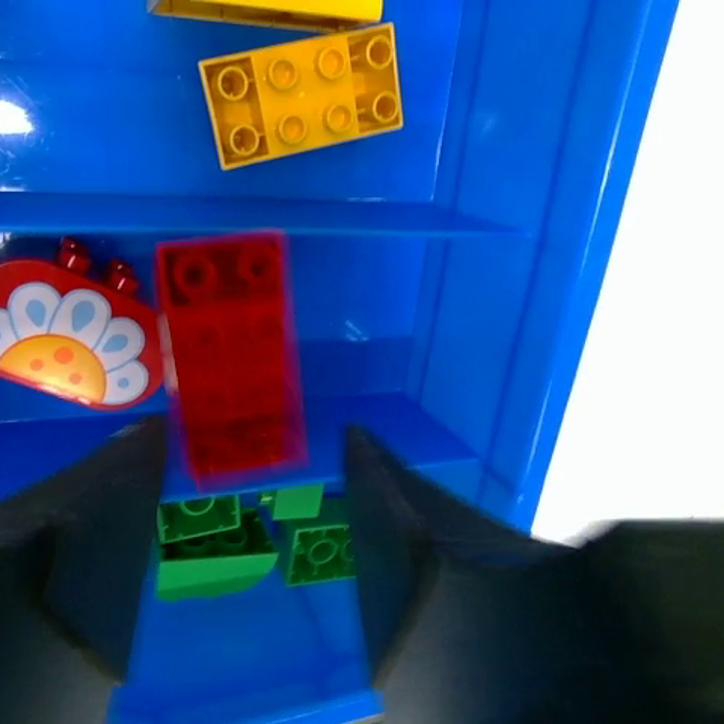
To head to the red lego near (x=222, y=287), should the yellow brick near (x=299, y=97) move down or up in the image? Down.
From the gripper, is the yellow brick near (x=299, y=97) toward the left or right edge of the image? Right.
